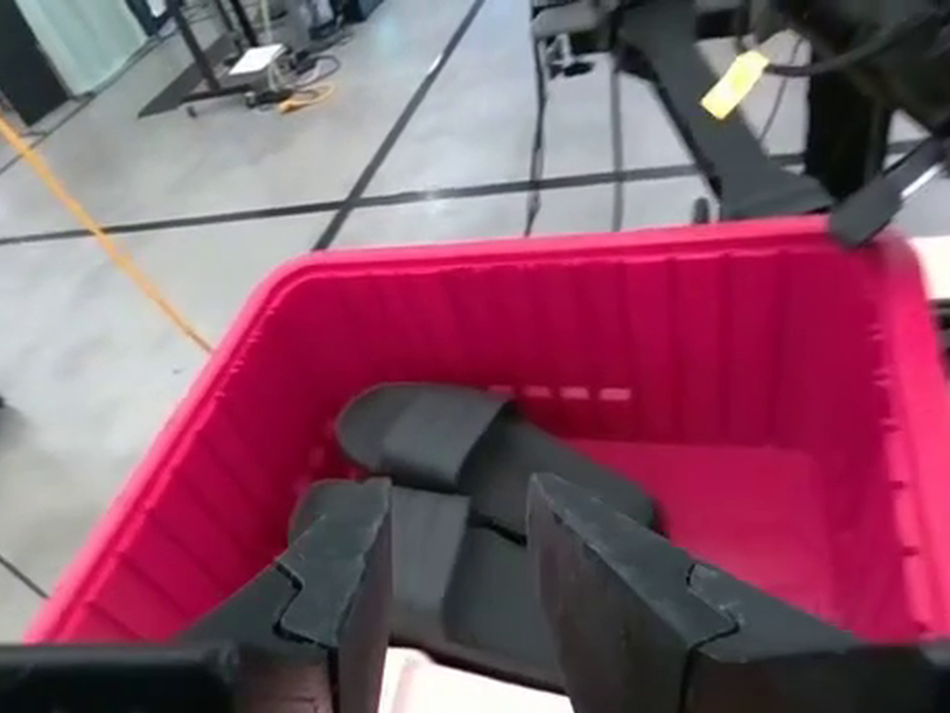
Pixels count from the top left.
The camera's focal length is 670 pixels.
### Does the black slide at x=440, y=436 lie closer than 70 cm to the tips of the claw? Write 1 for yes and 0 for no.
1

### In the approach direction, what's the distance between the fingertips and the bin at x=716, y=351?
Around 13.8 in

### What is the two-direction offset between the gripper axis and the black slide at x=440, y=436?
Right by 0.9 in; down by 6.2 in

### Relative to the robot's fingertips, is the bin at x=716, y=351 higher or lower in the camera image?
Higher

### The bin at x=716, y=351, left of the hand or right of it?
Right

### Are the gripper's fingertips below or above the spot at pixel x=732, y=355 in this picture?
Below

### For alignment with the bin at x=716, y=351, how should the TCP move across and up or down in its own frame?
Right by 8.4 in; down by 3.3 in

